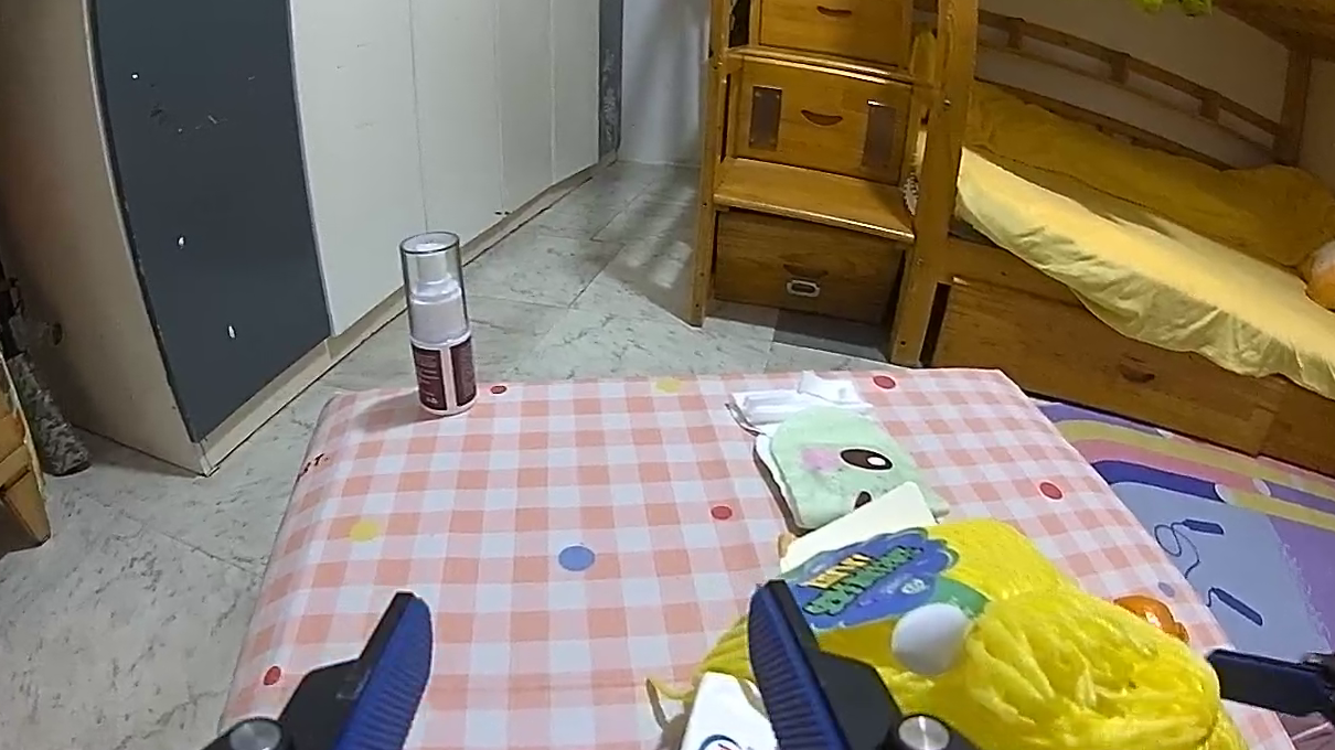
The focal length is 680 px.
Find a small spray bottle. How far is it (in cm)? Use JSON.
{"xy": [439, 327], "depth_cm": 34.3}
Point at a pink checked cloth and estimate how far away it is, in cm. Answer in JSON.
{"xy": [580, 535], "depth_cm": 29.3}
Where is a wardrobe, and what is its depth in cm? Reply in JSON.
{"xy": [317, 32], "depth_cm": 94.5}
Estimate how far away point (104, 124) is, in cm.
64.1
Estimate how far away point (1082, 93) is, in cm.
179.9
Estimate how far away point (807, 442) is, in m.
0.332
